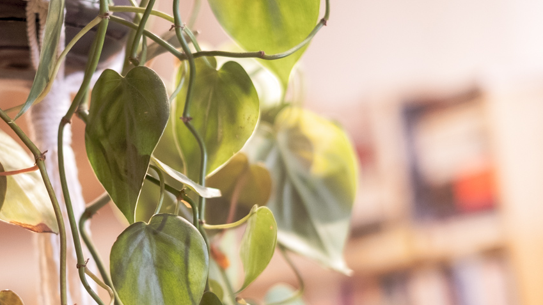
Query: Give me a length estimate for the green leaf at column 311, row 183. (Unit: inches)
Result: around 3.8 in
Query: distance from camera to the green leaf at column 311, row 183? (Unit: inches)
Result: around 21.4 in
